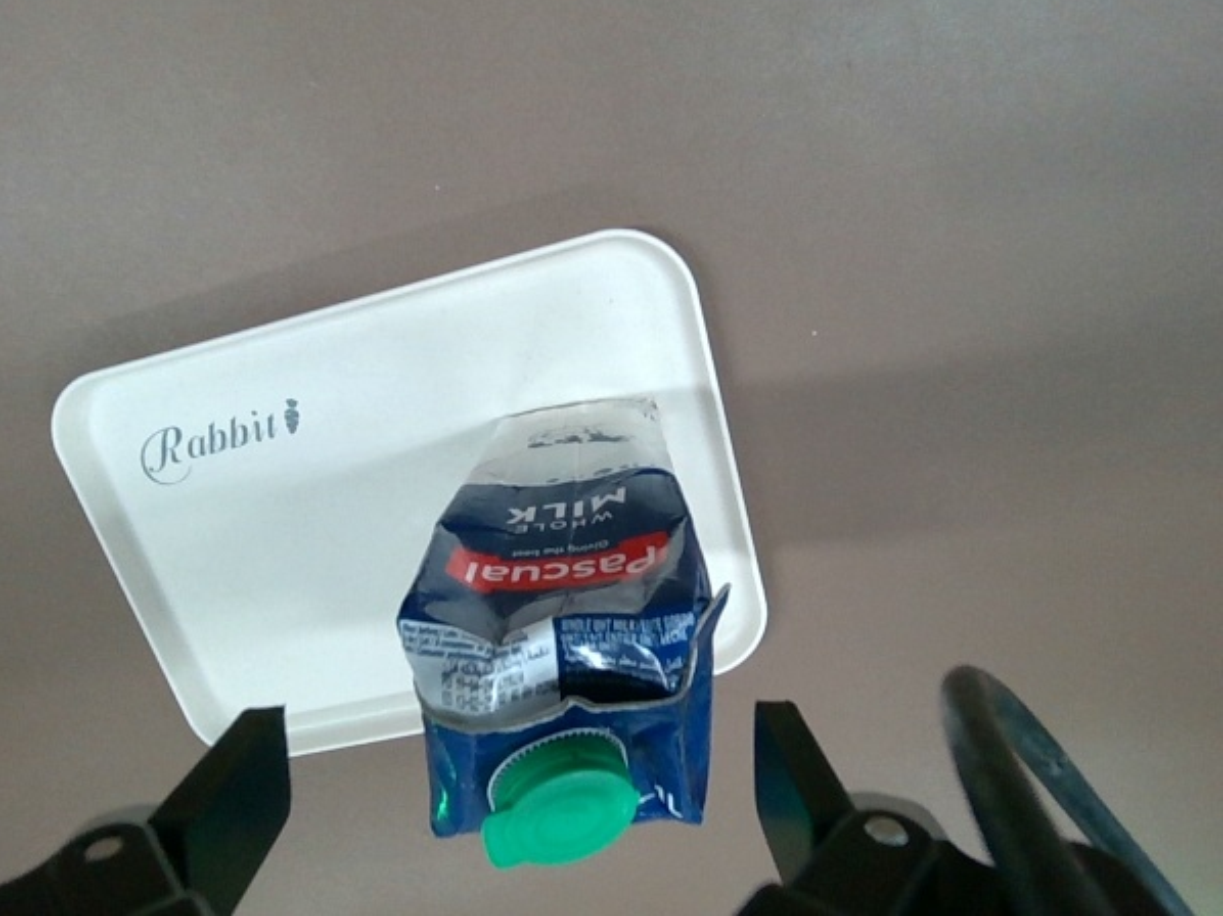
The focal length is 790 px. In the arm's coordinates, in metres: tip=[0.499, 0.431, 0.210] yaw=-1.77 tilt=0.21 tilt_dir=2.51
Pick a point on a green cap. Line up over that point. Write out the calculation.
Green cap: at (553, 810)
Where the gripper would land: (521, 716)
Gap right in the picture ≈ 0.007 m
Gap up in the picture ≈ -0.018 m
Picture right, in the arm's axes = (cos(yaw), sin(yaw)) = (cos(-1.77), sin(-1.77)) = (-0.198, -0.980)
Picture up, in the arm's axes = (-sin(yaw), cos(yaw)) = (0.980, -0.198)
Move = gap right × picture right + gap up × picture up = 0.007 × (-0.198, -0.980) + (-0.018) × (0.980, -0.198) = (-0.019, -0.003) m
Target = tip + move = (0.499, 0.431) + (-0.019, -0.003) = (0.480, 0.428) m
Distance to move = √((-0.019)² + (-0.003)²) = 0.019 m
Lined up before the move (within 0.02 m)? 0.019 < 0.02, so yes
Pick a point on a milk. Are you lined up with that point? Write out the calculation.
Milk: at (557, 622)
Where the gripper would land: (521, 716)
Gap right in the picture ≈ 0.008 m
Gap up in the picture ≈ 0.021 m
Picture right, in the arm's axes = (cos(yaw), sin(yaw)) = (cos(-1.77), sin(-1.77)) = (-0.198, -0.980)
Picture up, in the arm's axes = (-sin(yaw), cos(yaw)) = (0.980, -0.198)
Move = gap right × picture right + gap up × picture up = 0.008 × (-0.198, -0.980) + 0.021 × (0.980, -0.198) = (0.019, -0.012) m
Target = tip + move = (0.499, 0.431) + (0.019, -0.012) = (0.518, 0.419) m
Distance to move = √(0.019² + (-0.012)²) = 0.022 m
Lined up (within 0.02 m)? 0.022 ≥ 0.02, so no
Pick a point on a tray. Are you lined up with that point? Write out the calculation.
Tray: at (324, 526)
Where the gripper would land: (521, 716)
Gap right in the picture ≈ -0.125 m
Gap up in the picture ≈ -0.052 m (measured in the arm's xy plane; from this camera angle, the point appears above the landing spot)
Picture right, in the arm's axes = (cos(yaw), sin(yaw)) = (cos(-1.77), sin(-1.77)) = (-0.198, -0.980)
Picture up, in the arm's axes = (-sin(yaw), cos(yaw)) = (0.980, -0.198)
Move = gap right × picture right + gap up × picture up = -0.125 × (-0.198, -0.980) + (-0.052) × (0.980, -0.198) = (-0.026, 0.133) m
Target = tip + move = (0.499, 0.431) + (-0.026, 0.133) = (0.473, 0.564) m
Distance to move = √((-0.026)² + 0.133²) = 0.136 m
Lined up (within 0.02 m)? 0.136 ≥ 0.02, so no
